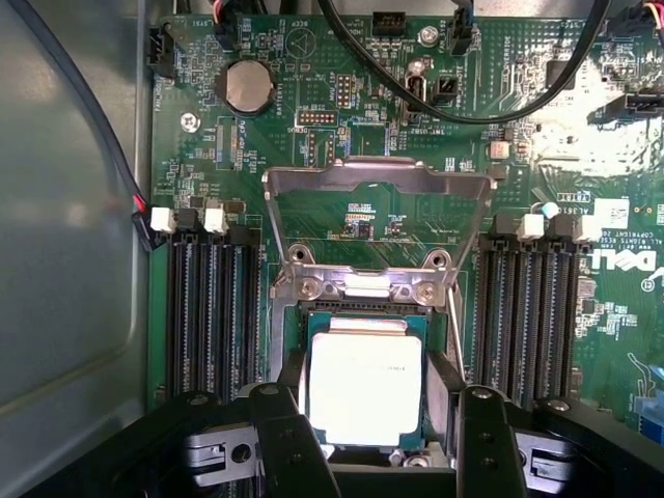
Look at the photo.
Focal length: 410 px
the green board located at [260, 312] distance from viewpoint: 16.9 cm.
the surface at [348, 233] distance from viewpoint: 16.6 cm.
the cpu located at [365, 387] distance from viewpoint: 15.8 cm.
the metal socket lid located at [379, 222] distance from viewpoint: 16.5 cm.
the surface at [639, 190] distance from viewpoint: 15.9 cm.
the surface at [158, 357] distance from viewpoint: 17.2 cm.
